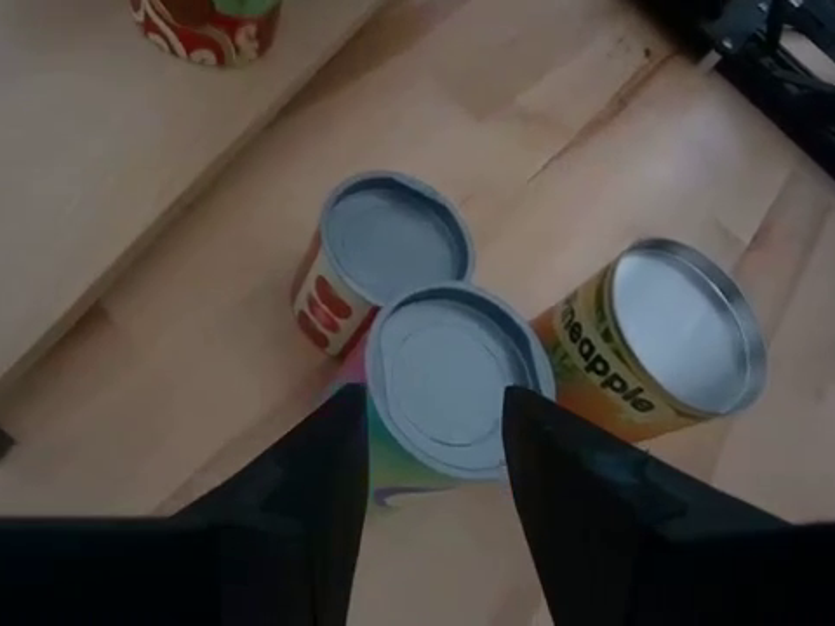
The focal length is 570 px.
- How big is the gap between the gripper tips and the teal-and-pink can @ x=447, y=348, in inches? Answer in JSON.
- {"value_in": 2.9}
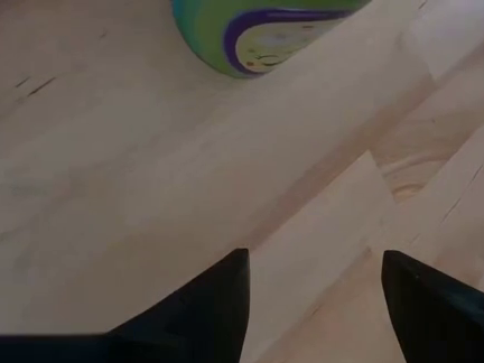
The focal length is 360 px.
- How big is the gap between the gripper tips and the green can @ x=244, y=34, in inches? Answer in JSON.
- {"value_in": 3.6}
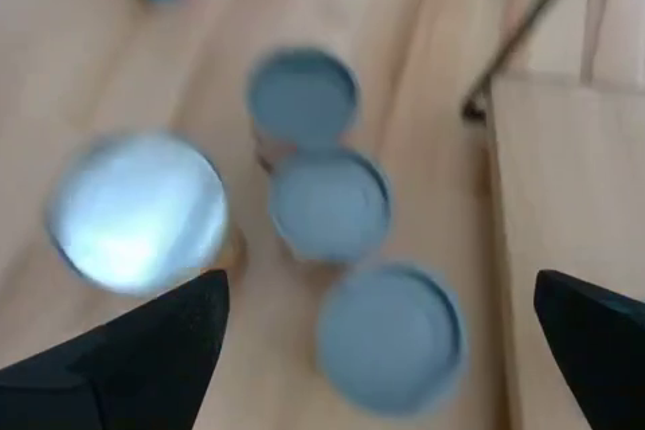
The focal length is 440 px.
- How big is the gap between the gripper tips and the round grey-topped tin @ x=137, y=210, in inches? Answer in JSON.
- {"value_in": 4.4}
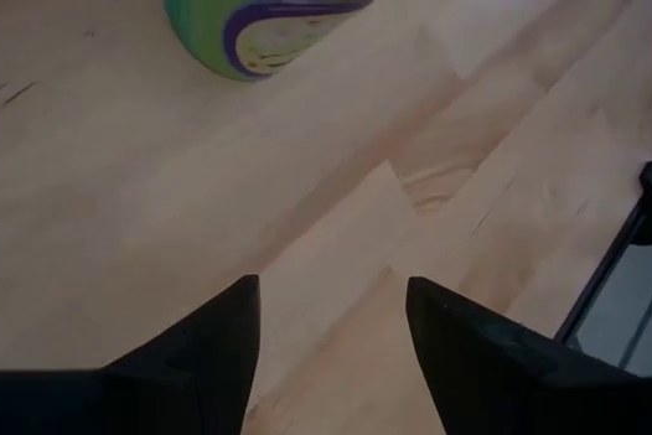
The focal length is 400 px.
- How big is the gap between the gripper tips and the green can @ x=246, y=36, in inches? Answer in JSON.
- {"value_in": 3.7}
